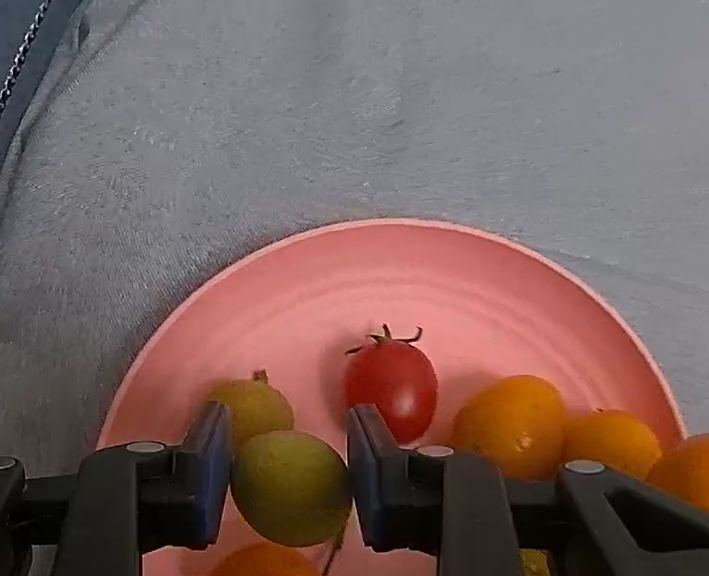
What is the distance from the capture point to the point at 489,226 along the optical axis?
0.272 meters

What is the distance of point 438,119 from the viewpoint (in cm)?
28.8

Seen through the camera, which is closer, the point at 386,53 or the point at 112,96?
the point at 112,96

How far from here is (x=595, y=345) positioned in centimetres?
23.3

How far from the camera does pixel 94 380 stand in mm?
203

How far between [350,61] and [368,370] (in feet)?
0.484

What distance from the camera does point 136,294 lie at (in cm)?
21.9

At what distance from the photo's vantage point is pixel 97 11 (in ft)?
0.906

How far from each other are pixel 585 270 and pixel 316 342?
0.117 metres

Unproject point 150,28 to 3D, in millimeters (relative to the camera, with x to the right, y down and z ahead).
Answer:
(-84, -109, 265)

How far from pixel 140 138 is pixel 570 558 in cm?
21.2

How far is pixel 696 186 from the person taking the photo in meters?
0.297

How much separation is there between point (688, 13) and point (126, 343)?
35.0cm

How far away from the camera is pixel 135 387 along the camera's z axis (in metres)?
0.200

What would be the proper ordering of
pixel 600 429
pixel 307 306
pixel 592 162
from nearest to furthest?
1. pixel 600 429
2. pixel 307 306
3. pixel 592 162

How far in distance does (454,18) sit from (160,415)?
230mm

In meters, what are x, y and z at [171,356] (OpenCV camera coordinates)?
(-0.057, 0.022, 0.208)

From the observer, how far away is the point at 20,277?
20.7 cm

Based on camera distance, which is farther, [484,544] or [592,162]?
[592,162]

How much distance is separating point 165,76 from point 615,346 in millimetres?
200

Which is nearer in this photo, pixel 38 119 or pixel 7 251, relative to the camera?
pixel 7 251

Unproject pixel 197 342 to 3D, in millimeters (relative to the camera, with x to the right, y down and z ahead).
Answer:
(-50, 17, 213)

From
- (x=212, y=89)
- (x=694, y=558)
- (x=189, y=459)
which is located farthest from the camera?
(x=212, y=89)
